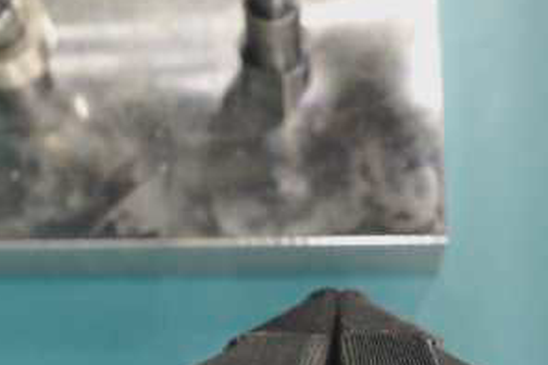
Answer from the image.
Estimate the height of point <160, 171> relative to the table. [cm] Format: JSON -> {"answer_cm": 2.1}
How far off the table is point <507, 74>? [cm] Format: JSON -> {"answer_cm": 0.0}
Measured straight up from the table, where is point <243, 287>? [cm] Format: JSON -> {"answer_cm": 0.0}
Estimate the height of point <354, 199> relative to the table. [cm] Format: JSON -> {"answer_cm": 2.1}
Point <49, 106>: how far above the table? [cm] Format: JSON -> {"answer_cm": 2.1}
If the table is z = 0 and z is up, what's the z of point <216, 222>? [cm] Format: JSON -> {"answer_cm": 2.1}
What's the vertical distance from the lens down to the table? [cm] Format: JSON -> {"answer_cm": 29.8}
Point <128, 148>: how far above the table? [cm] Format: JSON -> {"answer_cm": 2.1}
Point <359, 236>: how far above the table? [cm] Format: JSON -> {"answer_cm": 2.1}
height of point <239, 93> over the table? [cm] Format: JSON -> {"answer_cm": 2.1}
